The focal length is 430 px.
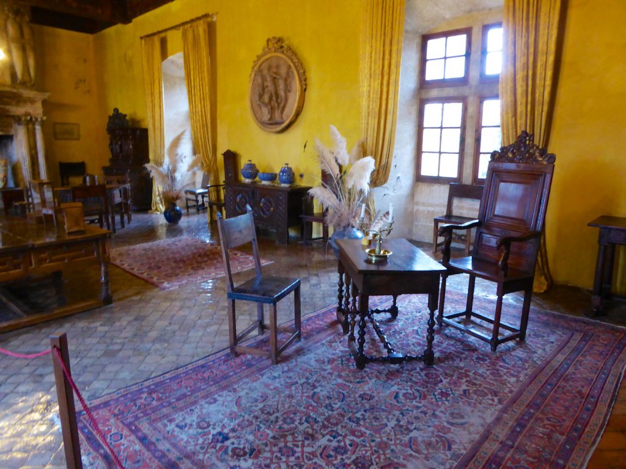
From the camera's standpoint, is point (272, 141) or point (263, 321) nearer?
point (263, 321)

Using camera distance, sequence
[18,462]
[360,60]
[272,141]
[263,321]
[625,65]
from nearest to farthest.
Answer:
[18,462] < [263,321] < [625,65] < [360,60] < [272,141]

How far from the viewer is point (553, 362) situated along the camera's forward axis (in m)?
2.84

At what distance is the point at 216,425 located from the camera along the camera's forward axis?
2.19m

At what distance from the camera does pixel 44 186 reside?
4383 mm

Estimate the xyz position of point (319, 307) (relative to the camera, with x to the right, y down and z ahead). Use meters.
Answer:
(0.06, 0.65, 3.77)

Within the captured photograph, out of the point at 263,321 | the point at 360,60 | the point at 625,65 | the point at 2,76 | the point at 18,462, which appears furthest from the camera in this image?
the point at 2,76

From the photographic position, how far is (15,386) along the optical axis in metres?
2.53

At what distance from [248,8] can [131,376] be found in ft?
19.9

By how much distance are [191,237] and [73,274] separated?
2.05 meters

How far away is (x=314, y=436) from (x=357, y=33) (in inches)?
196

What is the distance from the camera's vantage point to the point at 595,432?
216 centimetres

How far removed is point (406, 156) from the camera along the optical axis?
6070mm

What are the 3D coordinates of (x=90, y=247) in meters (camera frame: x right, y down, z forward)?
(-1.90, 0.11, 3.62)

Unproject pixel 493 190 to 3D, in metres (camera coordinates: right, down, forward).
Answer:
(1.50, -0.36, 3.54)

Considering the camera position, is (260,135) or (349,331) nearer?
(349,331)

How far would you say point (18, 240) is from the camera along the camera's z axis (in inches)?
131

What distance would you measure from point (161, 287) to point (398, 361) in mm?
2599

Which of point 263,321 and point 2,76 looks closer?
point 263,321

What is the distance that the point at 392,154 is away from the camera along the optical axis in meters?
5.62

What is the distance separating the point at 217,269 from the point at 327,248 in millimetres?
1593

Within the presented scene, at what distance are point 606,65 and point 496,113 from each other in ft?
5.04

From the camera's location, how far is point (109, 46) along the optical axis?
10.1 m
